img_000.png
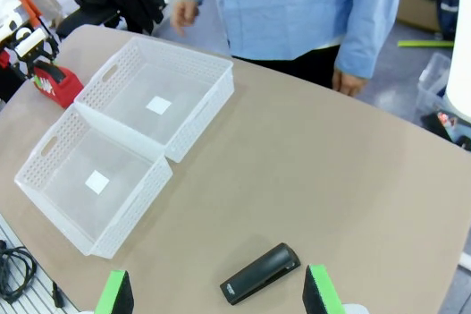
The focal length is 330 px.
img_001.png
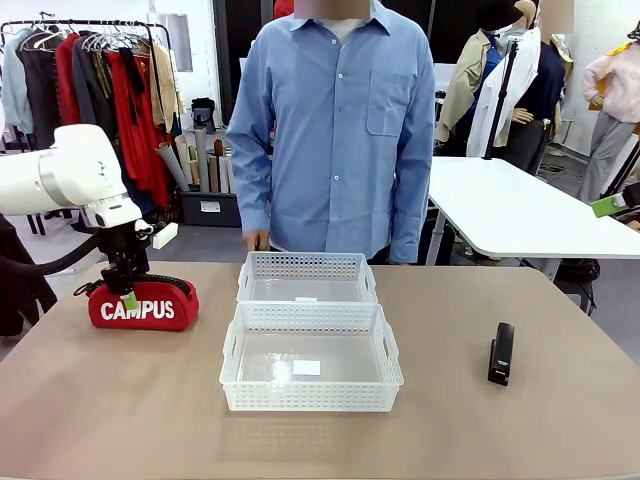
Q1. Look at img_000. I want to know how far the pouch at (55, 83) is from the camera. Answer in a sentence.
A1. The pouch at (55, 83) is at a depth of 70.3 centimetres.

